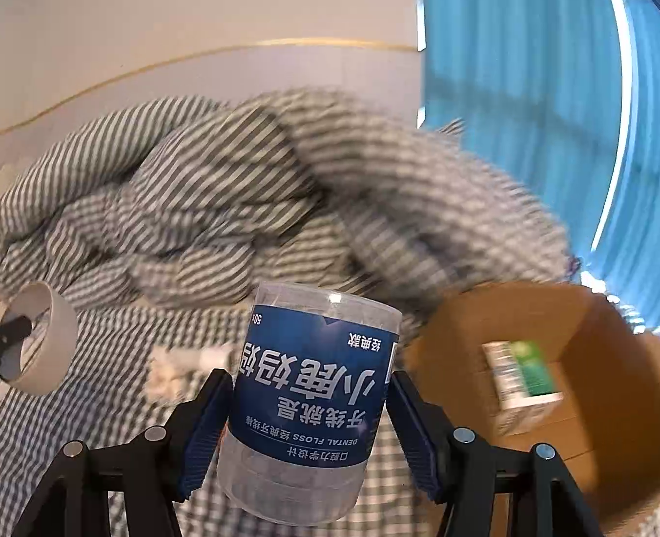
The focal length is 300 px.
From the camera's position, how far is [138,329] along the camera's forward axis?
0.450 meters

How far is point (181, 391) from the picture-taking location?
1.129 feet

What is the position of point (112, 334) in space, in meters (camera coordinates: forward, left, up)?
(0.438, 0.397, -0.113)

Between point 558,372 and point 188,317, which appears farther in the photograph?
point 188,317

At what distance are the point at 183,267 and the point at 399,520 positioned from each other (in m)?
0.500

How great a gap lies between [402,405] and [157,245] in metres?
0.513

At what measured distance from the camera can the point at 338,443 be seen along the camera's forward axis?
86mm

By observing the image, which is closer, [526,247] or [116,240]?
[526,247]

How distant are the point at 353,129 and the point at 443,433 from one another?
1.063 ft

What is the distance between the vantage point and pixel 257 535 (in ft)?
0.667

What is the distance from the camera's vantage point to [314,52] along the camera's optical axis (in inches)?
39.64

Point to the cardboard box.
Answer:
[603,374]

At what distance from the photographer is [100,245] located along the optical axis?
0.492 meters

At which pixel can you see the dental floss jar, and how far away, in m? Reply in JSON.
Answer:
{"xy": [310, 408], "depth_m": 0.086}

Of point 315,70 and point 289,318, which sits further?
point 315,70

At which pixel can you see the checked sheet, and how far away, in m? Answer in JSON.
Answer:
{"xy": [80, 354], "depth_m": 0.393}

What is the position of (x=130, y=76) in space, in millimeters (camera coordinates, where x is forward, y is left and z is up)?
(942, 874, 907)

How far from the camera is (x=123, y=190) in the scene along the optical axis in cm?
48.0

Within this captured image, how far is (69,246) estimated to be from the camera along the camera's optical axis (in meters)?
0.442

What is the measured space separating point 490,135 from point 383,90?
0.599 meters
